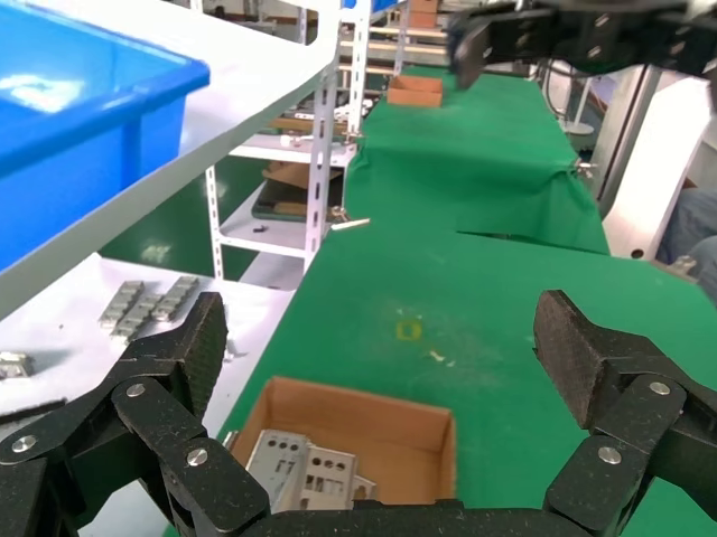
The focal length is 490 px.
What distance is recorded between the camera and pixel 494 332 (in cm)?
64.5

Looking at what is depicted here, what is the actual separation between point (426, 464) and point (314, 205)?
47.2cm

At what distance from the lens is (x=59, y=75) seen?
347 millimetres

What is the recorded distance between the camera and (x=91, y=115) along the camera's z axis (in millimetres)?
228

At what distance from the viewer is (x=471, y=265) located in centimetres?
79.2

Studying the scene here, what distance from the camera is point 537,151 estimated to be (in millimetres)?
1366

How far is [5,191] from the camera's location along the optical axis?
197mm

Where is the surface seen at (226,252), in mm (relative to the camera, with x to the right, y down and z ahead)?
(-604, -74, 2222)

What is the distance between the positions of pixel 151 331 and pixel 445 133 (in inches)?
40.03

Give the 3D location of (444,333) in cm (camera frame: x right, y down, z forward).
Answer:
(11.1, 8.5, 63.5)

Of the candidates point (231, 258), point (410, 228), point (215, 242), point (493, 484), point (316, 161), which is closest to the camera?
point (493, 484)

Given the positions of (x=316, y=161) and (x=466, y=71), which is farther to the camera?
(x=316, y=161)

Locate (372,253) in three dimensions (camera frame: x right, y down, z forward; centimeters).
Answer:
(2.2, -2.4, 79.6)

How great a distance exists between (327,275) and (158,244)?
1779 millimetres

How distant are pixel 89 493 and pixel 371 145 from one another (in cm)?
131.6

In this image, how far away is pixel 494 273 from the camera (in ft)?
2.545

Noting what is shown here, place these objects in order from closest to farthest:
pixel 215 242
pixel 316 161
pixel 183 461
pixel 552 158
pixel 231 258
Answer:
pixel 183 461
pixel 316 161
pixel 552 158
pixel 215 242
pixel 231 258

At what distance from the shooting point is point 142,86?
0.270 meters

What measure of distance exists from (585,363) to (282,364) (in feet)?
1.523

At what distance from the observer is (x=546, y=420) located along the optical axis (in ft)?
1.720

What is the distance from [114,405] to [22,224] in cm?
15.7

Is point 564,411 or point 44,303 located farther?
point 44,303

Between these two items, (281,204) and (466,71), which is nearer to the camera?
(466,71)
